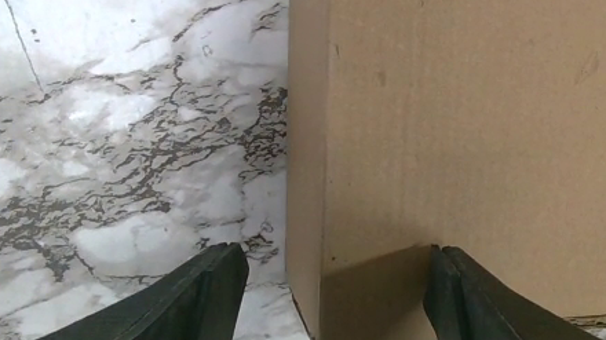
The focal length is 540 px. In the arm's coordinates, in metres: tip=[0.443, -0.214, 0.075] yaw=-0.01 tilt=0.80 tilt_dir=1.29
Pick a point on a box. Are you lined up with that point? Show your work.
Box: at (533, 75)
Where the gripper would land if it went straight down: (334, 258)
Error right in the image ≈ 0.053 m
Error up in the image ≈ 0.051 m
Image right, in the arm's axes = (cos(yaw), sin(yaw)) = (cos(-0.01), sin(-0.01)) = (1.000, -0.010)
Image up, in the arm's axes = (-sin(yaw), cos(yaw)) = (0.010, 1.000)
Move = error right × image right + error up × image up = 0.053 × (1.000, -0.010) + 0.051 × (0.010, 1.000) = (0.054, 0.050) m
Target = tip + move = (0.443, -0.214) + (0.054, 0.050) = (0.497, -0.164) m
Length of the move = √(0.054² + 0.050²) = 0.074 m
Lined up (within 0.02 m)? 0.074 ≥ 0.02, so no
